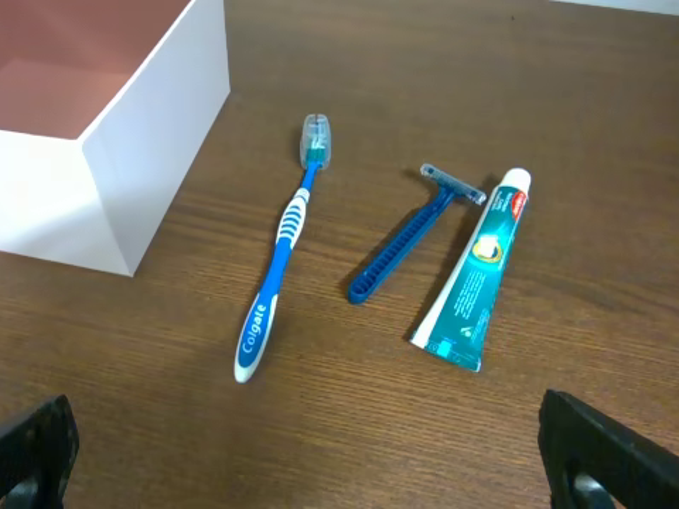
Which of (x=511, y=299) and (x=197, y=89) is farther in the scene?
(x=197, y=89)

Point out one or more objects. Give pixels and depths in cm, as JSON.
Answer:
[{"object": "blue razor", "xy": [401, 246], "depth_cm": 27.4}, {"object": "blue toothbrush", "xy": [283, 252], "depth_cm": 25.7}, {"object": "toothpaste tube", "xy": [480, 273], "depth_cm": 25.6}]

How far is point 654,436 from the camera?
0.745 feet

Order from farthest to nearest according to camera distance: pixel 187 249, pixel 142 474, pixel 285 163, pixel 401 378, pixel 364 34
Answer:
pixel 364 34 > pixel 285 163 > pixel 187 249 > pixel 401 378 > pixel 142 474

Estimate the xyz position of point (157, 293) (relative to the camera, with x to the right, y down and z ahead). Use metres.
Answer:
(-0.099, 0.021, 0.242)

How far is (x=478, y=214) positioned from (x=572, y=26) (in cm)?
32.8

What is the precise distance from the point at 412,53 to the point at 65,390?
39.4 centimetres

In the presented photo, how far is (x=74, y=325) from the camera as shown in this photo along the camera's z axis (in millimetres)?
224

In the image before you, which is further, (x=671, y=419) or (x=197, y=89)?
(x=197, y=89)

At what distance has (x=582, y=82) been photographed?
16.86 inches

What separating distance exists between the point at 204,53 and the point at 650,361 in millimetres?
313

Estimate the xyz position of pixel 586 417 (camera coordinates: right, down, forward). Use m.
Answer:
(0.043, 0.029, 0.085)

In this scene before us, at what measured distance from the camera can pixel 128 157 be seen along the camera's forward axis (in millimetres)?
218

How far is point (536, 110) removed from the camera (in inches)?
15.39

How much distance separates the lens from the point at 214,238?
0.884 ft

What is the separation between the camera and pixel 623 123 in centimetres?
39.2

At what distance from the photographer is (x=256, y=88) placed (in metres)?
0.373

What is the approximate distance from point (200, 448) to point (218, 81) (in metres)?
0.254
